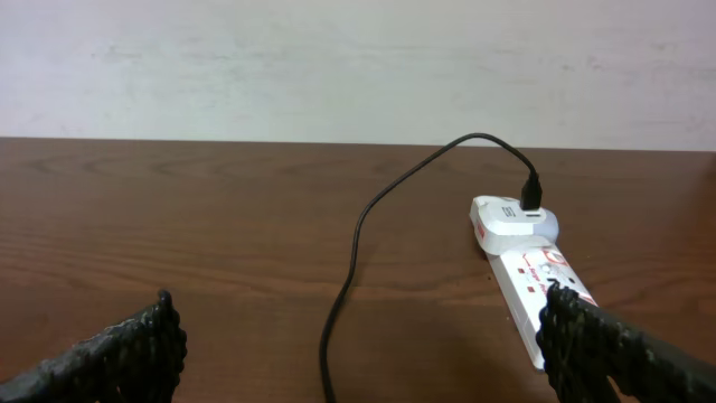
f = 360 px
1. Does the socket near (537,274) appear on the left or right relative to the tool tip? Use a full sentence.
To reach the socket near (537,274), the hand has to go right.
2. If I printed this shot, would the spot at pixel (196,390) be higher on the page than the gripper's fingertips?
No.
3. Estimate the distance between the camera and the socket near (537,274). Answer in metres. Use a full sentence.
The socket near (537,274) sits 0.299 metres from the camera.
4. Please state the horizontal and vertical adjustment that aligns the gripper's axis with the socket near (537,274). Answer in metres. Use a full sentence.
To line the gripper up with the socket near (537,274) in its own frame, it should move 0.150 metres right and 0.109 metres down.
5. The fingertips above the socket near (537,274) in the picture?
No.
